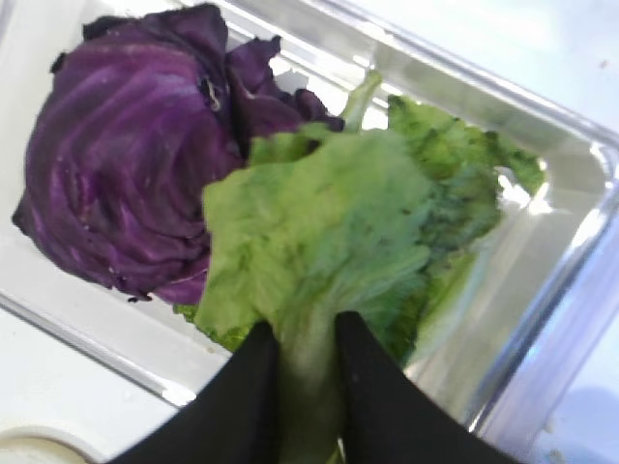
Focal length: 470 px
Q: How far is the cabbage seen at [127, 164] beyond the lettuce seen at [329, 243] as seen from the camera, in metres? Roughly is fine.
A: About 0.05 m.
Q: Give me the range from the camera to the spot at [87, 215]. In metres, please. Roughly is fine.
A: About 0.16 m.
Q: How much greater is the camera distance to the spot at [39, 217] than to the spot at [160, 445], in metres? Roughly is fine.
A: About 0.10 m.
Q: whether the spot at [138, 181] is farther from the viewer than the spot at [584, 221]
A: No.
